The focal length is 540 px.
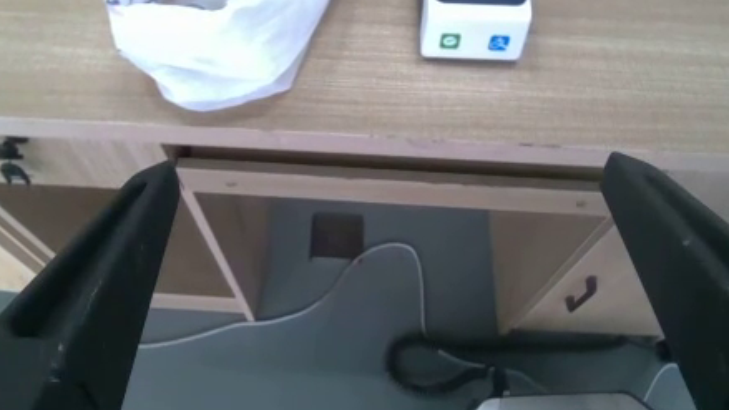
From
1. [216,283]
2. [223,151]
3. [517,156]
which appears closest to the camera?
[517,156]

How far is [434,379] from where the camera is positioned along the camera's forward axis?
1.089 meters

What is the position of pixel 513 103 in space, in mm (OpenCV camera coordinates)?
(136, -93, 510)

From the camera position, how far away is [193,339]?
3.604 feet

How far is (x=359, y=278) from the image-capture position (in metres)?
1.180

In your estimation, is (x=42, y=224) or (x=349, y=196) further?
(x=42, y=224)

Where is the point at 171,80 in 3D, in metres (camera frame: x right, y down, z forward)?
(-0.161, -0.103, 0.442)

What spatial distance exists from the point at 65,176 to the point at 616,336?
3.469 feet

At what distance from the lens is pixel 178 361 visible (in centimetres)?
107.6

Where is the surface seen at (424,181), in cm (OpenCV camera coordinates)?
(6.0, -2.3, 57.0)

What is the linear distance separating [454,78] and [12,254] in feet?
2.611

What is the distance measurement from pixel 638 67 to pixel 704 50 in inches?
3.08

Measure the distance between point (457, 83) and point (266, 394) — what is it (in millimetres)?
771

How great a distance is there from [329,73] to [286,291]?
2.375 ft

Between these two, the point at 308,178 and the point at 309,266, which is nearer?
the point at 308,178

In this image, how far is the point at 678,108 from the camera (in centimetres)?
51.9

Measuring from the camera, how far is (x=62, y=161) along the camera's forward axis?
55.8cm

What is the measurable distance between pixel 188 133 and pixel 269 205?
72.5cm

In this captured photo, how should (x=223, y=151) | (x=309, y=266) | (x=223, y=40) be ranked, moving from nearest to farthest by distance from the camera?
(x=223, y=40) → (x=223, y=151) → (x=309, y=266)

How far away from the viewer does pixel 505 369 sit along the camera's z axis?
1109 mm

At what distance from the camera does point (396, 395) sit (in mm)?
1067

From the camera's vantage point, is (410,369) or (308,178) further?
(410,369)

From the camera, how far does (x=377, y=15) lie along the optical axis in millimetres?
557
